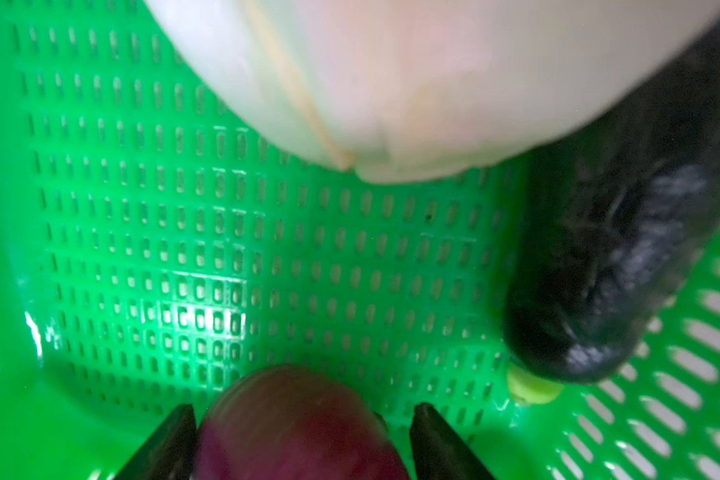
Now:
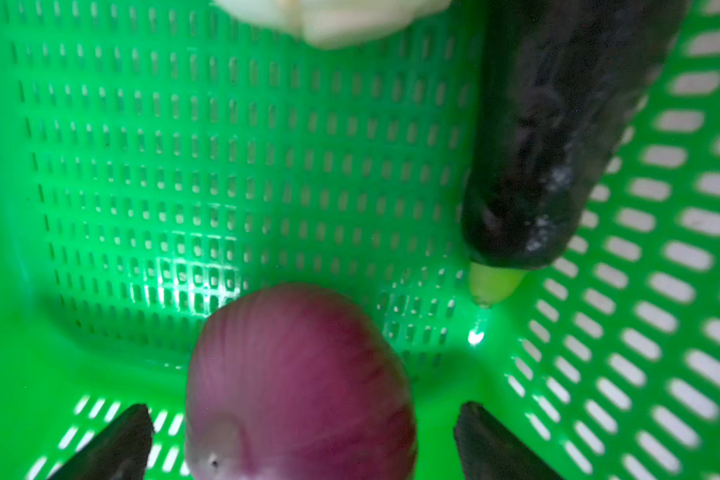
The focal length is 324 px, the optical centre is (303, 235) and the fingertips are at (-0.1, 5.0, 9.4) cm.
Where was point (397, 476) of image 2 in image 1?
out of view
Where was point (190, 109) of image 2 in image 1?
[215, 186]
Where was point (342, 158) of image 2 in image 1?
[376, 239]
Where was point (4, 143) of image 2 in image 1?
[16, 212]
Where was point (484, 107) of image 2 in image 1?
[533, 229]
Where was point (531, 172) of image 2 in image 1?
[583, 298]
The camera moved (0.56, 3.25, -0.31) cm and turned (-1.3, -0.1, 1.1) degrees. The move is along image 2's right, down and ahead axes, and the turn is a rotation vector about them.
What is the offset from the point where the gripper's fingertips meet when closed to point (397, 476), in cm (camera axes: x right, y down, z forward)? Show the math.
In image 1: out of view, so can't triangulate
Estimated depth ≈ 9.0 cm
Right of the camera ≈ 2.6 cm
Down from the camera ≈ 6.3 cm
Offset = (right, down, depth) - fingertips = (2.6, 6.3, 9.0) - (-0.1, 5.0, 9.4) = (2.7, 1.3, -0.4) cm
Between the fingers? maybe
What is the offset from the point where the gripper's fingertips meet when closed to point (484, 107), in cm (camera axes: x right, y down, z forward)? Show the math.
In image 1: (533, 229)
Lens distortion: small
Without the rotation = (533, 229) rotated by (1.3, 0.1, -1.1) degrees = (534, 217)
Shift in y = 217 - 107 = 110 px
Pixels from centre = 217 - 235 = -18 px
Depth = (focal length * move down - pixels from centre * move ahead) / shift = (324 * 3.25 - (-18) * (-0.31)) / 110 = (1053 - 5.58) / 110 = 1047.42 / 110 = 9.5 cm
Right of the camera ≈ 5.3 cm
Down from the camera ≈ -3.5 cm
Offset = (right, down, depth) - fingertips = (5.3, -3.5, 9.5) - (-0.1, 5.0, 9.4) = (5.4, -8.5, 0.1) cm
Between the fingers? no
